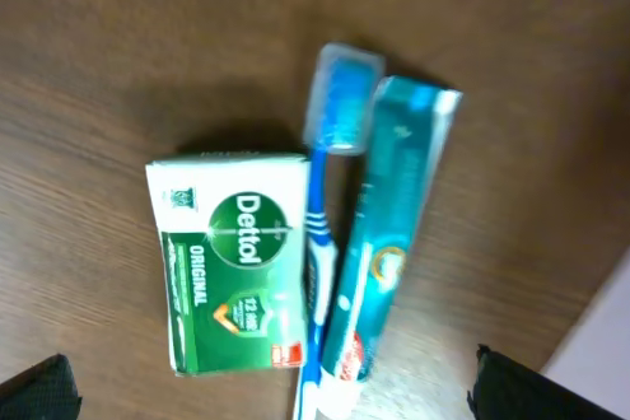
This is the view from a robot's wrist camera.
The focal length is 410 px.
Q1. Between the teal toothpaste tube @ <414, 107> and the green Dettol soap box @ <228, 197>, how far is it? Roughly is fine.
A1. 8 centimeters.

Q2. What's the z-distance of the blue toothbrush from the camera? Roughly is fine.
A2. 14 centimeters.

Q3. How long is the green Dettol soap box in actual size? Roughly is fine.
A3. 9 centimeters.

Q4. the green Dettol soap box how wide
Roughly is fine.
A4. 5 centimeters.

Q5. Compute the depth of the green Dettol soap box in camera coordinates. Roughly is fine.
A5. 15 centimeters.

